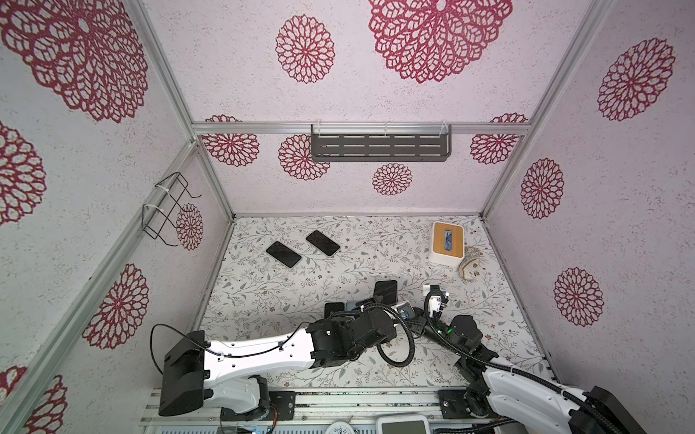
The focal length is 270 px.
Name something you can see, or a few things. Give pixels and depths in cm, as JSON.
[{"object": "white wooden-top tissue box", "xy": [447, 241], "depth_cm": 110.7}]
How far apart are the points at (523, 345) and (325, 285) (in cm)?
69.0
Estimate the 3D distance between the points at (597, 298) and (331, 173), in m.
0.943
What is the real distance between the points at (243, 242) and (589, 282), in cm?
118.7
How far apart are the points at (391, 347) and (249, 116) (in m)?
0.904
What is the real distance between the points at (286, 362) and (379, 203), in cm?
90.3
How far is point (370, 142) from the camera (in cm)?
94.7
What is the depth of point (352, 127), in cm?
92.9
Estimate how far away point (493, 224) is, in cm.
124.2
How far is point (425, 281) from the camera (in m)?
1.026
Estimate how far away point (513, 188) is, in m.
1.099
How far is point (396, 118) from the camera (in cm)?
94.2
